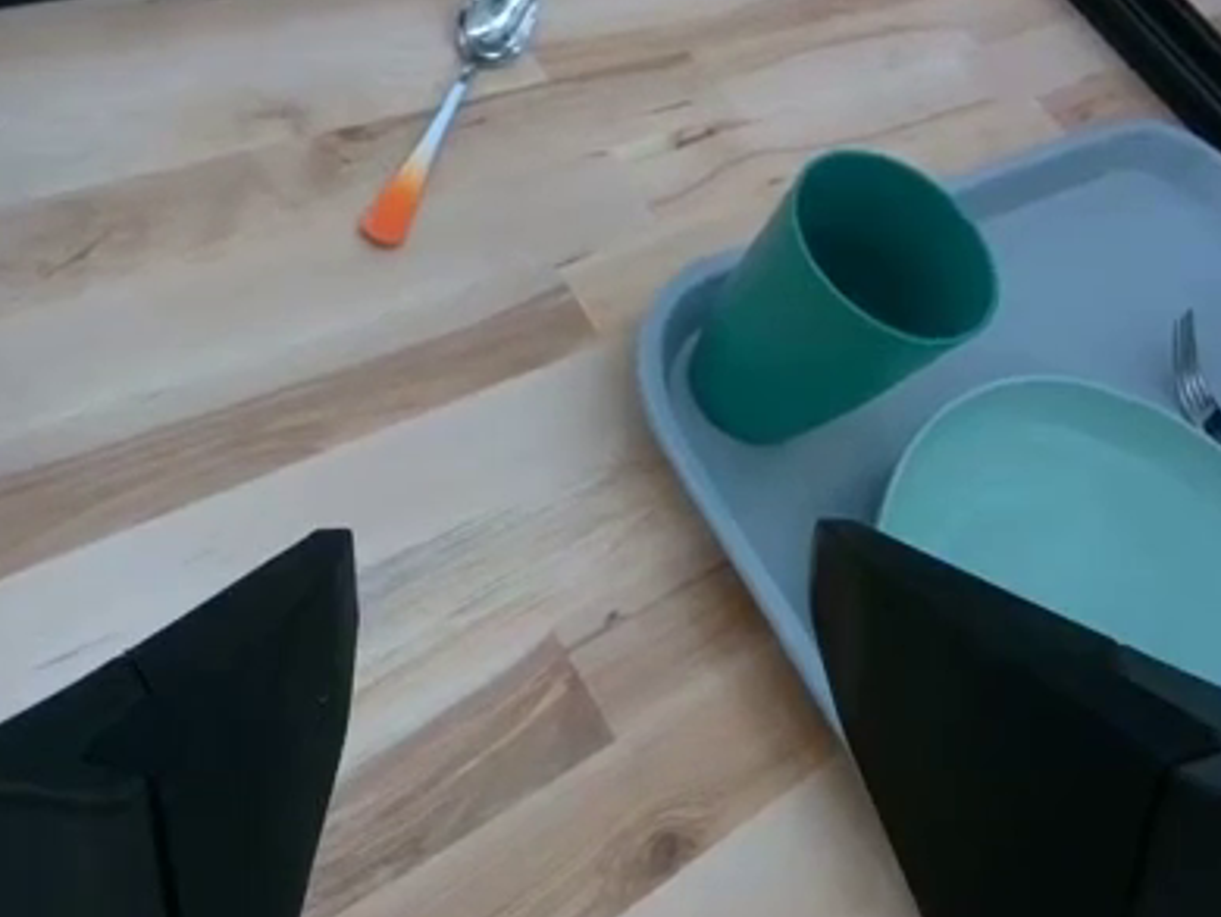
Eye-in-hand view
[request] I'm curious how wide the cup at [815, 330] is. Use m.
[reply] approx. 0.072 metres
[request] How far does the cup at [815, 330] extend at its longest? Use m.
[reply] approx. 0.111 metres
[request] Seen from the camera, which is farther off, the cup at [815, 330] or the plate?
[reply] the plate
